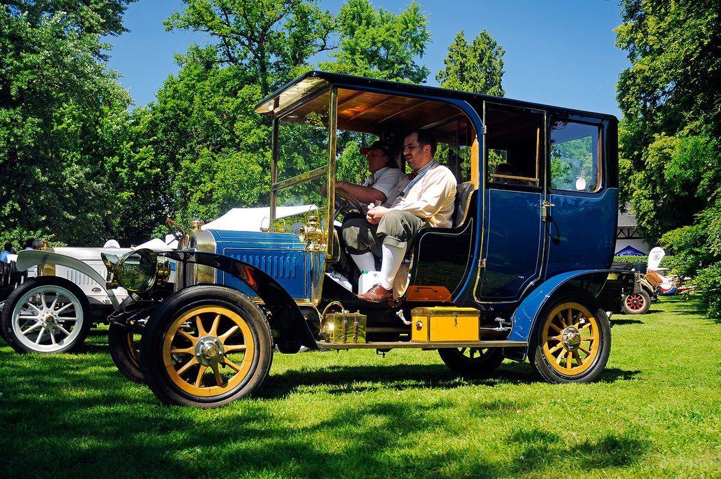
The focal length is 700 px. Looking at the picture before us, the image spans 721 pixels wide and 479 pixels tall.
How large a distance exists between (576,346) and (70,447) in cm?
484

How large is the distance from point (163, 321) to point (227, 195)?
28925mm

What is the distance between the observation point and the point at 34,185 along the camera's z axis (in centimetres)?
2680

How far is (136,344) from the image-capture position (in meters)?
6.93

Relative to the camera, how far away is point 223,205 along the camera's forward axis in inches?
1363

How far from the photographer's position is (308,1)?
3581 cm

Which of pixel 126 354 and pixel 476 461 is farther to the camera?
pixel 126 354

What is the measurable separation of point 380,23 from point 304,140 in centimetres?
3093

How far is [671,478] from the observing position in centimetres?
363

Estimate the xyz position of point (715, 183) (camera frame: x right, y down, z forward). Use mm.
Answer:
(10410, -1629, 20625)

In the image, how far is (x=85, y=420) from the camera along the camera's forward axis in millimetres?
4730

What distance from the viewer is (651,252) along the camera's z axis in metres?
28.5

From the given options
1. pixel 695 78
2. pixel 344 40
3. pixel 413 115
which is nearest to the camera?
pixel 413 115

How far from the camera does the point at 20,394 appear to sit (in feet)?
18.8

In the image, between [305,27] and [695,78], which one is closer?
[695,78]

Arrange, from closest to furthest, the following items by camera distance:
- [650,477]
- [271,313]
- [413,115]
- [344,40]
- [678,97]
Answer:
1. [650,477]
2. [271,313]
3. [413,115]
4. [678,97]
5. [344,40]

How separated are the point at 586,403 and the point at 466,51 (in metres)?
45.7

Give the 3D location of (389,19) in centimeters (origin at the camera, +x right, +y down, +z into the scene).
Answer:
(153, -1149, 3681)

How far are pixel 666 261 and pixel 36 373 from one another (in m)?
16.1

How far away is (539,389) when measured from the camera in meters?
6.46

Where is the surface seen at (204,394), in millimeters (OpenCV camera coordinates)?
(-1152, 1149, 5215)

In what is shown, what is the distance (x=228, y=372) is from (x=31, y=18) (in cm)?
2587

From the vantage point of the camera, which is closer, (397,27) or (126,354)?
(126,354)
